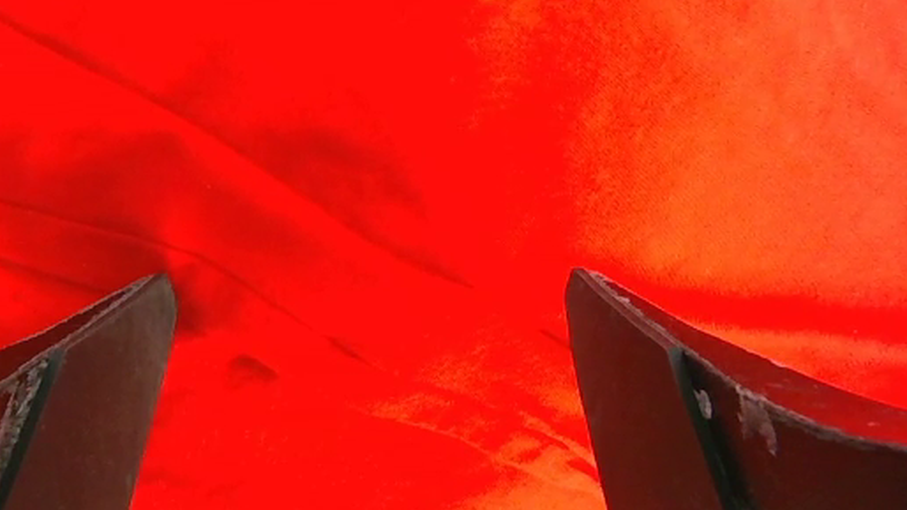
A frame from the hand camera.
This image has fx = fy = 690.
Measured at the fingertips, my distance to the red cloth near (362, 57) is 6 centimeters.
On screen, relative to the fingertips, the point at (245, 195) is higher.
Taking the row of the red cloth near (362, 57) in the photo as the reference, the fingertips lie below it.
